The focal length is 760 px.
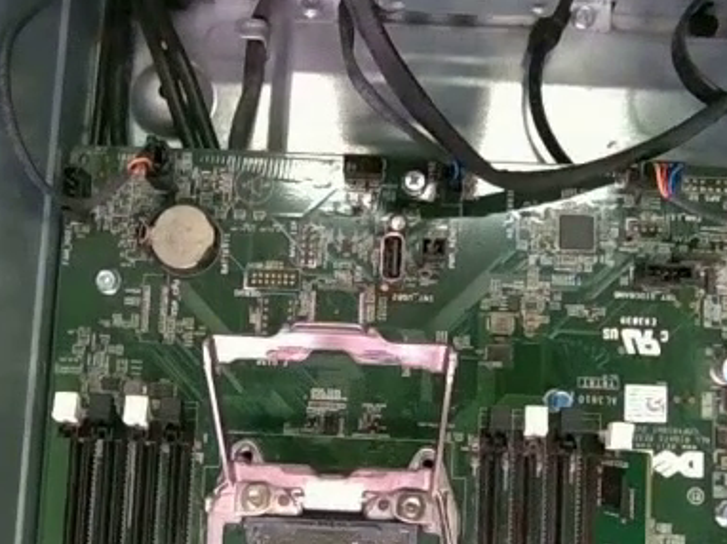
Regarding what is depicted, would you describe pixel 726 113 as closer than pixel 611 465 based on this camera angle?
No

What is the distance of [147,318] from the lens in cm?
23.5

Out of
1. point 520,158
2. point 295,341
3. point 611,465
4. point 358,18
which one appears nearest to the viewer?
point 358,18

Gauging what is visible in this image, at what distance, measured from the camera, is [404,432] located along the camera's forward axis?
227 mm

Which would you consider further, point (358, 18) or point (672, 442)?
point (672, 442)

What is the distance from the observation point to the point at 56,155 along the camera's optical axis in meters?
0.239

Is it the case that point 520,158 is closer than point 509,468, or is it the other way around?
point 509,468

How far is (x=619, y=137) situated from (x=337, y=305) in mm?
112

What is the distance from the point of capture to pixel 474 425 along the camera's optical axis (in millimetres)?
227

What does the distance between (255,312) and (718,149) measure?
16.3 centimetres

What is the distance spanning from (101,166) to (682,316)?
189 millimetres

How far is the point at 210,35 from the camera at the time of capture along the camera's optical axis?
27.3 cm

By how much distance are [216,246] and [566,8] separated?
0.138 metres

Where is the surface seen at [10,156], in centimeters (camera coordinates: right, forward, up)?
(-9.8, 21.3, 3.1)

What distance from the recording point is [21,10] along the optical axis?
0.220 m

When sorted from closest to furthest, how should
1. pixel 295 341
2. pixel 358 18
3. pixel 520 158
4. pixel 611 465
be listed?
pixel 358 18 → pixel 611 465 → pixel 295 341 → pixel 520 158

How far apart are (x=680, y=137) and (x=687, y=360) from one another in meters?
0.068

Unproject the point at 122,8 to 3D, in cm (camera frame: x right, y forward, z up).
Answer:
(-8.3, 26.9, 9.0)

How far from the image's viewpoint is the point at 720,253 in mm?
238

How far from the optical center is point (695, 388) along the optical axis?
0.229 m

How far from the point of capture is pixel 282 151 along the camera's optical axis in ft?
0.807

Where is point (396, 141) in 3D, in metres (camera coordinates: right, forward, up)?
(0.011, 0.260, 0.043)
